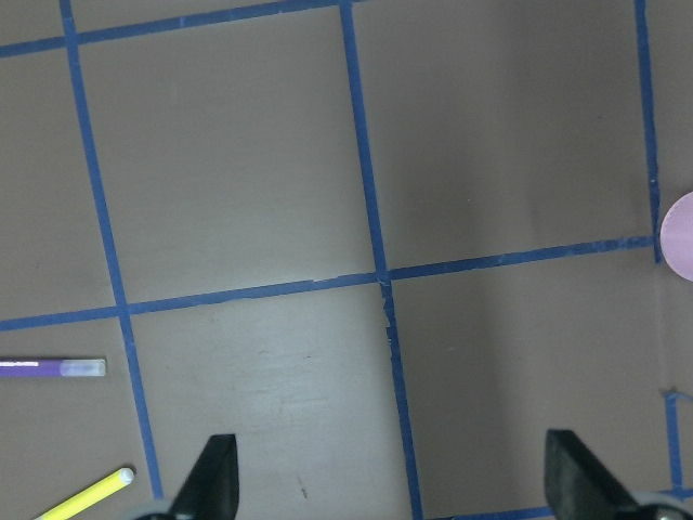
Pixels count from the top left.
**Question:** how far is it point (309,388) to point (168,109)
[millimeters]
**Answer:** around 274 millimeters

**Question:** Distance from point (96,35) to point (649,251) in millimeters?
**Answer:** around 500 millimeters

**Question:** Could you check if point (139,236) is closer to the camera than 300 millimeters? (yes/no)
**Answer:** no

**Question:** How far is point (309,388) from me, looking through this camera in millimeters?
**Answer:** around 471 millimeters

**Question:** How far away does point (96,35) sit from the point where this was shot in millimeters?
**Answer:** around 415 millimeters

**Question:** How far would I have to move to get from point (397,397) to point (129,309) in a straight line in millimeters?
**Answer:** around 258 millimeters

